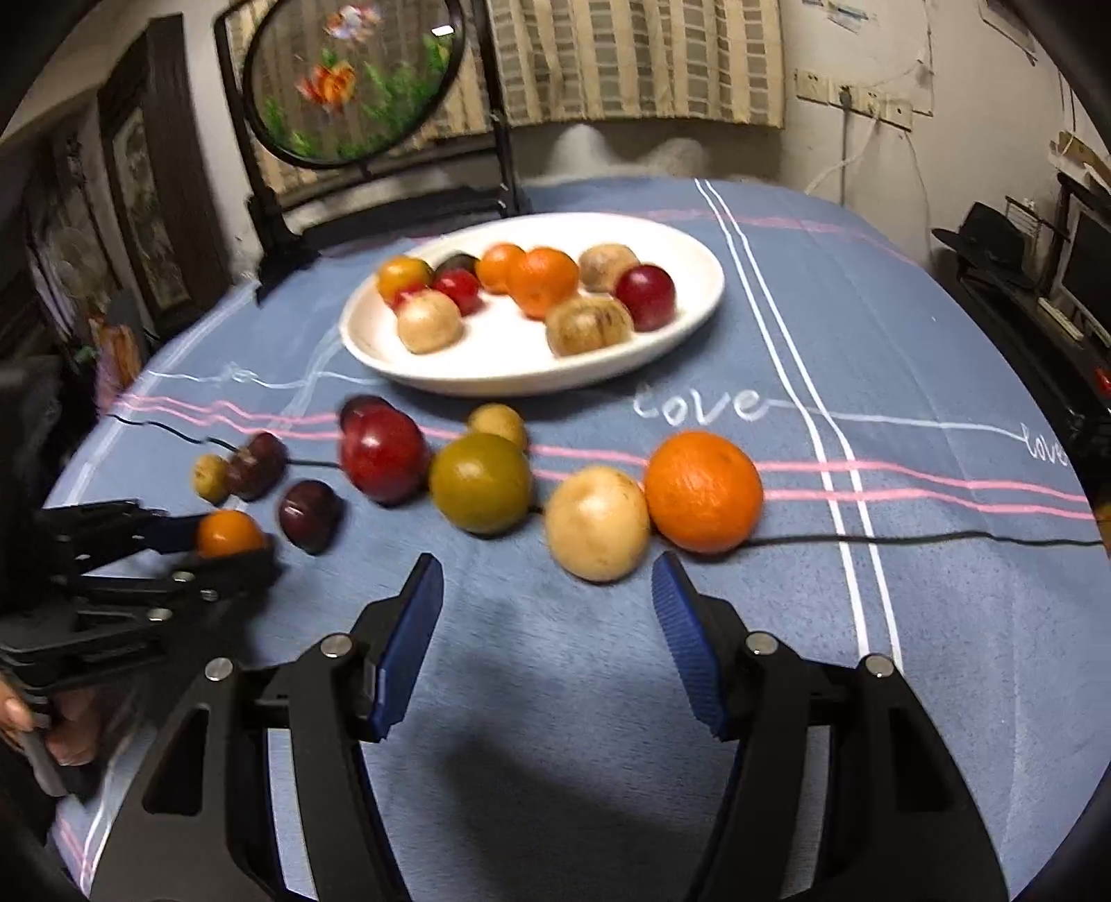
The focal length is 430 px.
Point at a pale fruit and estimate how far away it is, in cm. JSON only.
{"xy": [596, 518], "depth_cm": 13.2}
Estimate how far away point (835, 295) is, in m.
0.241
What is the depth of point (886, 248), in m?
0.304
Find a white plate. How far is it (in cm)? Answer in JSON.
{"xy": [503, 355], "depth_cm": 24.3}
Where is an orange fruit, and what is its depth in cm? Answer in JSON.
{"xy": [703, 490], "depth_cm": 12.9}
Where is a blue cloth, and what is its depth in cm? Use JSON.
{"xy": [549, 762], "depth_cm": 10.3}
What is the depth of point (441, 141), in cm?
80.8
